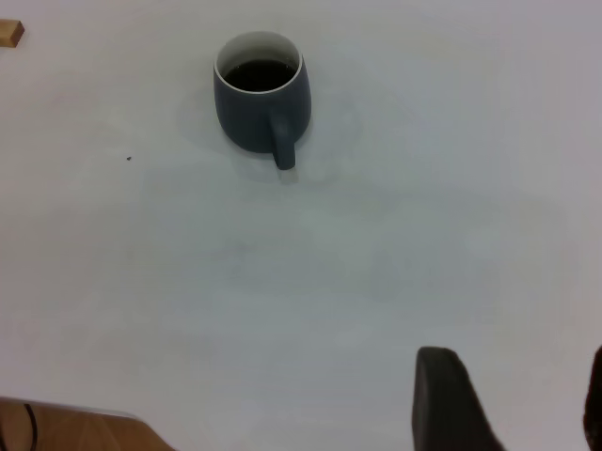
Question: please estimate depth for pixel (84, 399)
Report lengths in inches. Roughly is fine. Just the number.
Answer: 18

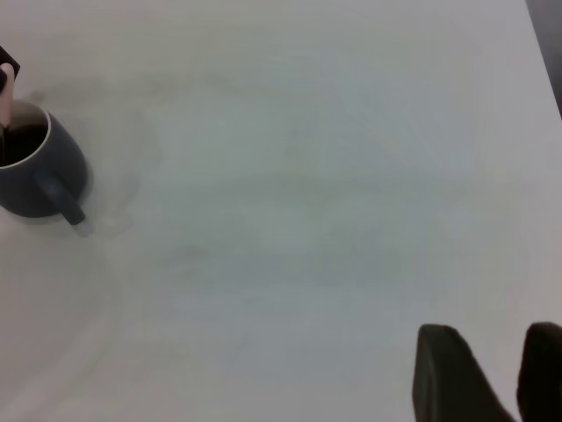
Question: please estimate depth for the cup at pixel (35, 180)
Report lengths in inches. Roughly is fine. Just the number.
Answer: 19

